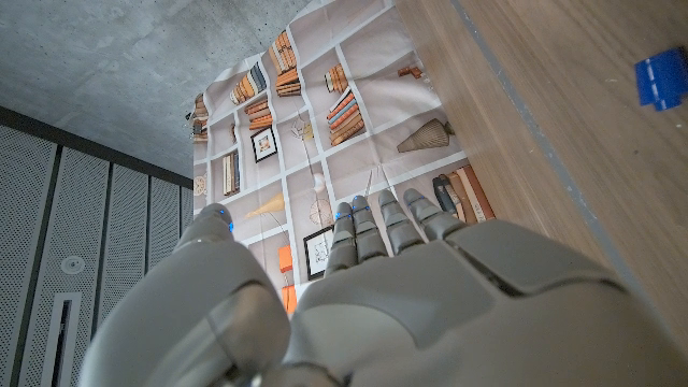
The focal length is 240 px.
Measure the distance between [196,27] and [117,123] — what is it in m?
0.661

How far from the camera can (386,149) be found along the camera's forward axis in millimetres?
628

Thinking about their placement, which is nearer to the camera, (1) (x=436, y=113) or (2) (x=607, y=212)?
(2) (x=607, y=212)

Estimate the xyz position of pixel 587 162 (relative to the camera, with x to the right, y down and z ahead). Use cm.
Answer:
(22.5, -3.0, 21.7)

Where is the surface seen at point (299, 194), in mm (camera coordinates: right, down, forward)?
(-115, -15, 697)

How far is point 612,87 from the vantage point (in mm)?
172

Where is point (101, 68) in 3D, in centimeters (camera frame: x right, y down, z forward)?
(-94.7, -48.1, 95.7)

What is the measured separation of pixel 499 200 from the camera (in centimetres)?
44.5

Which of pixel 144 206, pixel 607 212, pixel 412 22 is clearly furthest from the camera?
pixel 144 206

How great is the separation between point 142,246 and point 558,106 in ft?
5.495

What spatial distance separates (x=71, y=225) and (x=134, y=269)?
310mm

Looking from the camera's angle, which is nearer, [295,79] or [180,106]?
[295,79]

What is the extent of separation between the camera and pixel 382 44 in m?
0.728

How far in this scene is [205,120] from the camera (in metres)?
1.006

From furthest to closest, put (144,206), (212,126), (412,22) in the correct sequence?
(144,206) > (212,126) > (412,22)

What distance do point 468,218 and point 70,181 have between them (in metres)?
1.635

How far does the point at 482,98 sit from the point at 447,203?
0.222 meters

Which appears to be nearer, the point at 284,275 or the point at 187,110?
the point at 284,275

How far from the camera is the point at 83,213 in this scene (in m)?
1.110

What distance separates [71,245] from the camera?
3.421ft

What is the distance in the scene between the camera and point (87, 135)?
120.0 cm

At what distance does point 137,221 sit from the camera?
1299mm

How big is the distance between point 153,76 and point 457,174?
4.132 ft
